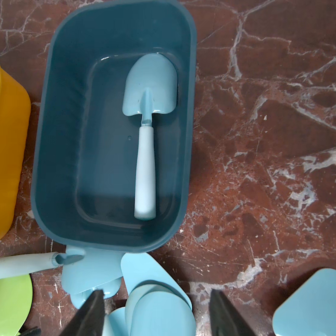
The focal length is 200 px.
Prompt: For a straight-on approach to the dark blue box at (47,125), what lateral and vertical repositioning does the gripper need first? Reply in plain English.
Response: Lining up the fingers on the dark blue box at (47,125) means moving them 12.4 cm to the left and 3.9 cm up.

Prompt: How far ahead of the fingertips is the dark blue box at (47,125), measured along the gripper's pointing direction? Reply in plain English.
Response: The forward offset of the dark blue box at (47,125) from the gripper's fingertips along the gripper's axis is 16.8 cm.

